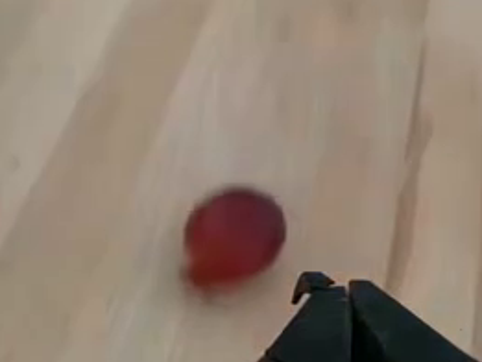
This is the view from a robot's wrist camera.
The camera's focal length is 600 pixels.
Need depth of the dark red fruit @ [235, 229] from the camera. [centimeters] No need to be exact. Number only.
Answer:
26
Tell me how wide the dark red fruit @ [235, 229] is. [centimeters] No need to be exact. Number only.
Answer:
4
